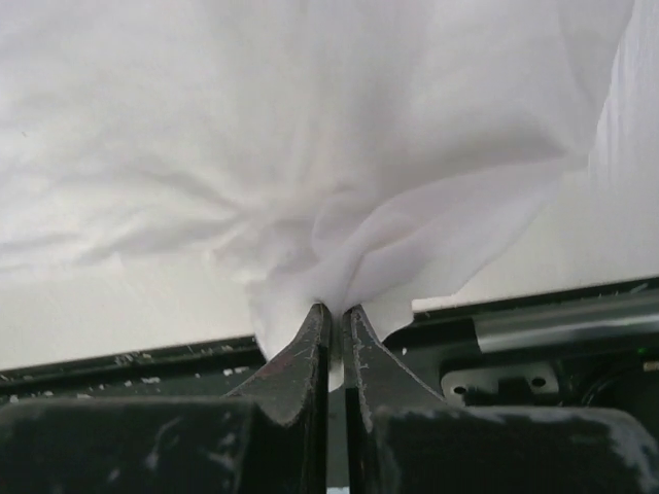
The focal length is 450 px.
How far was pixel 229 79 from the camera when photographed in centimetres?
18.6

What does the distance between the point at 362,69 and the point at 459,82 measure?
1.49 inches

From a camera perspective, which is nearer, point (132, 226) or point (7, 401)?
point (132, 226)

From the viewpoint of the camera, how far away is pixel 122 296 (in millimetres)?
263

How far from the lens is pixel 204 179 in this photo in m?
0.21

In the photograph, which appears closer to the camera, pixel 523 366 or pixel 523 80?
pixel 523 80

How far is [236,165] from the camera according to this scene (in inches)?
8.09

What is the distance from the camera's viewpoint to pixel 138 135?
0.680 feet

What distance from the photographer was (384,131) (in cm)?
18.4

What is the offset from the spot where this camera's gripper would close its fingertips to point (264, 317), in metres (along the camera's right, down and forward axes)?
(-0.039, 0.017, 0.096)

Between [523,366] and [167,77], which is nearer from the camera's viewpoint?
[167,77]

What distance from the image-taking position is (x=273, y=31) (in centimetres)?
17.3

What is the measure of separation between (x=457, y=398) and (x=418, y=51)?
17.6 cm

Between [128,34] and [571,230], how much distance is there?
20.4 cm

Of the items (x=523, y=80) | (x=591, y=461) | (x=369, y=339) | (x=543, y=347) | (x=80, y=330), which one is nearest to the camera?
(x=591, y=461)

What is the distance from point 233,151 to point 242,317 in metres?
0.10

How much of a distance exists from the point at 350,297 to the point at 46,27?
0.559 feet

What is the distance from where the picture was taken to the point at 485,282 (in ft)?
0.69

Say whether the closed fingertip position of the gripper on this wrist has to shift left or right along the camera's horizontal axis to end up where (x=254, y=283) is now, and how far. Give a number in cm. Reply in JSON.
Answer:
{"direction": "left", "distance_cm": 4.3}

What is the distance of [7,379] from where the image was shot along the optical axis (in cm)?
33.0

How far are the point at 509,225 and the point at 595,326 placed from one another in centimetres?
7.2

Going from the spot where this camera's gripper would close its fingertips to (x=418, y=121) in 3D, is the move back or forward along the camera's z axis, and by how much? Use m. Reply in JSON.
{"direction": "forward", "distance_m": 0.030}

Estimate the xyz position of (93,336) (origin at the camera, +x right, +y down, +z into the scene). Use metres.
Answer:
(-0.149, 0.056, 0.286)

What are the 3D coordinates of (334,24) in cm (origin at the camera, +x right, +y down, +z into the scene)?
(0.2, -8.4, 16.7)

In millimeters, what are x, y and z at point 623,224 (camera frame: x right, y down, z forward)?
(126, -9, 183)

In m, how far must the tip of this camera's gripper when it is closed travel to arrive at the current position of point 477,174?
0.09

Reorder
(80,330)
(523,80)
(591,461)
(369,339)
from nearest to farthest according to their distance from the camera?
(591,461) → (369,339) → (523,80) → (80,330)
